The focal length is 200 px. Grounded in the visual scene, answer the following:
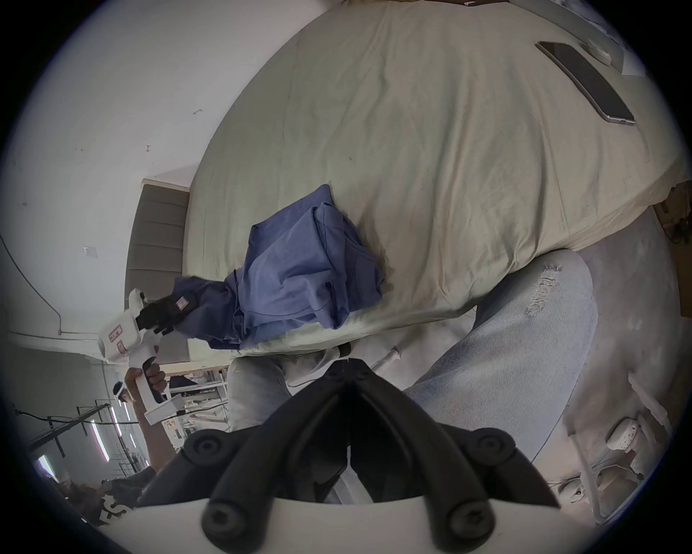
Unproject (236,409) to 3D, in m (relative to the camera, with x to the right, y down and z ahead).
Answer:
(-0.205, 0.248, 0.297)

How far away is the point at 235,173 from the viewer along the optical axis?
448mm

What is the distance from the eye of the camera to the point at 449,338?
1.857 feet

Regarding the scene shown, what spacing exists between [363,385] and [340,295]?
11.6 centimetres

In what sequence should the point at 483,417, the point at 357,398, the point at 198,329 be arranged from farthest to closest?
the point at 198,329 → the point at 483,417 → the point at 357,398

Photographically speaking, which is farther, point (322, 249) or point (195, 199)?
point (195, 199)

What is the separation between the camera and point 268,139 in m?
0.356

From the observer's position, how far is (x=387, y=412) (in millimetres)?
63

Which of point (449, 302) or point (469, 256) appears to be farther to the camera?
point (449, 302)

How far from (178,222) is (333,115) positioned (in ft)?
4.152

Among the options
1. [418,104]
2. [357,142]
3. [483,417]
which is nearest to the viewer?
[483,417]

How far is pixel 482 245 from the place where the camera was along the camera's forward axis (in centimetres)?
14.3

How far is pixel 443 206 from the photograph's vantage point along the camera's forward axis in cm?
16.0

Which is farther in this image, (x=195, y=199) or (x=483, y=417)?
(x=195, y=199)

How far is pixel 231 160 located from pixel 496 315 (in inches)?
27.54

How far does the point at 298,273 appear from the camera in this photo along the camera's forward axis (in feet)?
0.671

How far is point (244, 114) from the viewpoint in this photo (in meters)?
0.514

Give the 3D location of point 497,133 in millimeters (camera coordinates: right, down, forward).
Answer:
(141, -133, 123)

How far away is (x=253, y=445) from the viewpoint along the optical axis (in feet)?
0.143

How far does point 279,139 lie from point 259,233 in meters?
0.196

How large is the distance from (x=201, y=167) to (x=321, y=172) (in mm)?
1122

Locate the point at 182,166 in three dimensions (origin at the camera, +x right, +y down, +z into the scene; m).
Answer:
(-1.074, -0.727, 0.925)

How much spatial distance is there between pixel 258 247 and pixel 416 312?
259 mm
